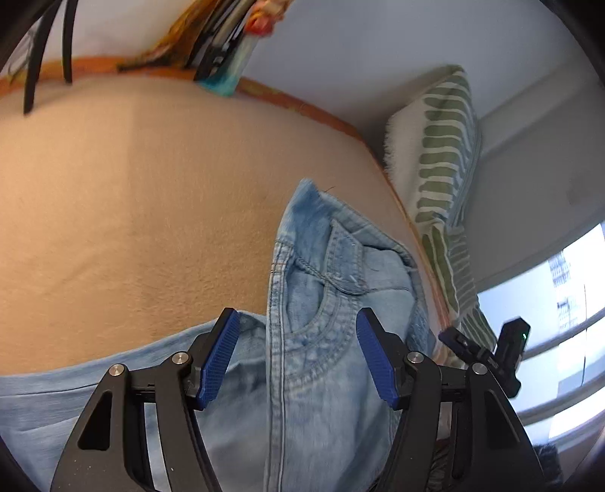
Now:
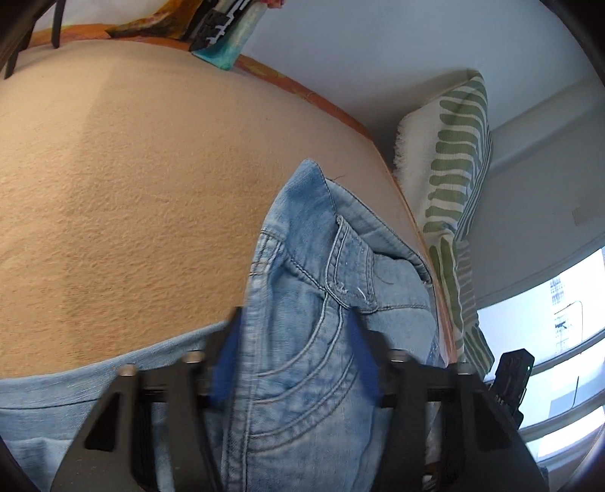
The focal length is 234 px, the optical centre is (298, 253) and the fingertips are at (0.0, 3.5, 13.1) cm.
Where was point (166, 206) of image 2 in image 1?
[204, 224]
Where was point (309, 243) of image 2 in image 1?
[311, 244]
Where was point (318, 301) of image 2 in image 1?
[321, 286]
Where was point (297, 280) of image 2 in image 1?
[304, 273]
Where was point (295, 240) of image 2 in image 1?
[301, 244]
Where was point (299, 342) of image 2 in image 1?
[310, 315]
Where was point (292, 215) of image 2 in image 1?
[297, 225]
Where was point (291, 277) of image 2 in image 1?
[300, 271]
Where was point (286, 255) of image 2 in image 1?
[295, 256]
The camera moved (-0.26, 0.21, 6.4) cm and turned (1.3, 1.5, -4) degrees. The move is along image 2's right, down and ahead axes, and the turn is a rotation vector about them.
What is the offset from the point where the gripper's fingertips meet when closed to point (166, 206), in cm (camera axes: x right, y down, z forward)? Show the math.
Match in image 1: (204, 224)
Lens distortion: too large to triangulate
Estimated depth ~ 13.1 cm
Right of the camera ~ -8.5 cm
Down from the camera ~ -3.0 cm
Offset = (right, down, depth) - fingertips = (-8.5, -3.0, 13.1) - (0.0, 3.5, 13.1) = (-8.5, -6.5, 0.0) cm
Between the fingers? no
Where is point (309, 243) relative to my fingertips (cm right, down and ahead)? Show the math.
Match in image 1: (311, 244)
Lens distortion: small
Corrected for the turn = (311, 244) rotated by (-1.3, -1.5, 4) degrees = (305, 250)
Disparity in y = 250 - 243 = 7 px, too small to triangulate
Estimated depth ~ 16.4 cm
Right of the camera = (x - centre x) * depth / focal length = (309 - 298) * 16.4 / 234 = 0.8 cm
Down from the camera = (y - centre y) * depth / focal length = (243 - 253) * 16.4 / 234 = -0.7 cm
Offset = (right, down, depth) - fingertips = (0.8, -0.7, 16.4) - (0.0, 3.5, 13.1) = (0.8, -4.2, 3.3) cm
Between the fingers? no
